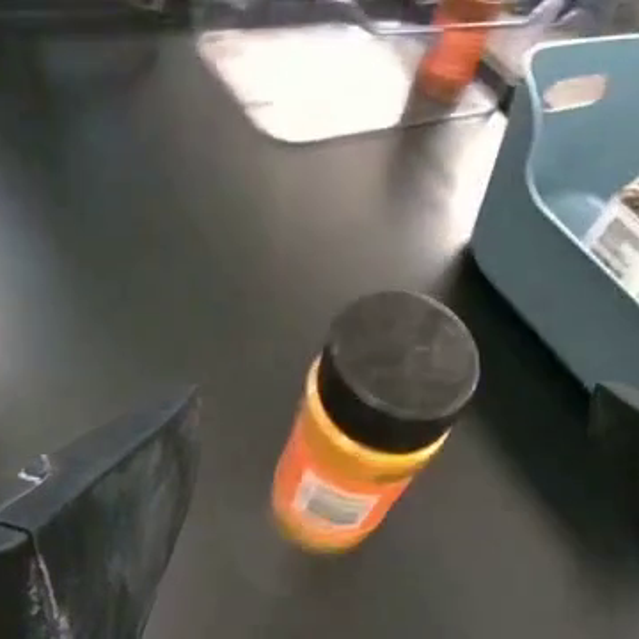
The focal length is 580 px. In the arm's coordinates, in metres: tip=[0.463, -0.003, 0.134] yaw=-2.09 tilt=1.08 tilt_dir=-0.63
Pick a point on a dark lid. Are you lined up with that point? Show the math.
Dark lid: at (377, 418)
Where the gripper would land if lowered vertically: (303, 608)
Error right in the image ≈ 0.003 m
Error up in the image ≈ 0.021 m
Image right, in the arm's axes = (cos(yaw), sin(yaw)) = (cos(-2.09), sin(-2.09)) = (-0.496, -0.868)
Image up, in the arm's axes = (-sin(yaw), cos(yaw)) = (0.868, -0.496)
Move = error right · image right + error up · image up = 0.003 · (-0.496, -0.868) + 0.021 · (0.868, -0.496) = (0.017, -0.013) m
New position = tip + move = (0.463, -0.003) + (0.017, -0.013) = (0.480, -0.016) m
Length of the move = √(0.017² + (-0.013)²) = 0.021 m
Lined up (within 0.02 m)? 0.021 ≥ 0.02, so no
